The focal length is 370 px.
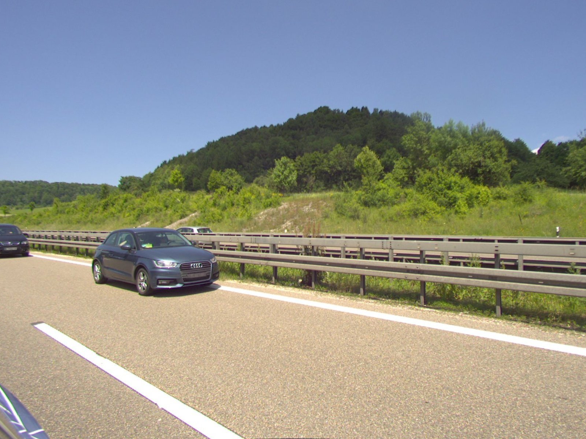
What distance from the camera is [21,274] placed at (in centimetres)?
1163

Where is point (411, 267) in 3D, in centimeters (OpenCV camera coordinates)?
(219, 87, 676)

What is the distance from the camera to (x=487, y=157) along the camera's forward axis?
45.7 m

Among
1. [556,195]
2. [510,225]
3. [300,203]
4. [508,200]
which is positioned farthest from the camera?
[300,203]

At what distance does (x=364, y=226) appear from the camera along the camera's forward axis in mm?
34342

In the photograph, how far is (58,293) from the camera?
8.17 m

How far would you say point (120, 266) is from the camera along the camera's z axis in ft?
27.4

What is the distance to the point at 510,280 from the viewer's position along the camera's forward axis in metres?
5.67

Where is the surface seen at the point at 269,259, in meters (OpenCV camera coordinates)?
(-0.58, 0.98, 9.24)

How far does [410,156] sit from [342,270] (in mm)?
56466

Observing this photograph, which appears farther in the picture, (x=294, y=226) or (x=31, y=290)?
(x=294, y=226)

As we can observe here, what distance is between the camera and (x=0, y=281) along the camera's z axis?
10.1 metres

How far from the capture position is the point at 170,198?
234 ft

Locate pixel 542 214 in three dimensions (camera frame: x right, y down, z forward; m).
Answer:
(18.01, -0.34, 26.22)

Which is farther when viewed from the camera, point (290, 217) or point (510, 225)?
point (290, 217)

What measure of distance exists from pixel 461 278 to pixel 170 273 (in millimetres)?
5773

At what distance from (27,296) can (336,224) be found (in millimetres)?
30948

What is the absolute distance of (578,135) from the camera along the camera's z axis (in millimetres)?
45705

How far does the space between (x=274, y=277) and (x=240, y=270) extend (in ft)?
5.17

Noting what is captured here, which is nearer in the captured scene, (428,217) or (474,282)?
(474,282)

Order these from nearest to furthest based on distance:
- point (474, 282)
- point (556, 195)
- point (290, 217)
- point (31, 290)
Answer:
point (474, 282), point (31, 290), point (556, 195), point (290, 217)

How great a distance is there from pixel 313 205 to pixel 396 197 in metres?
11.8

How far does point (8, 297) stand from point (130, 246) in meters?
2.53
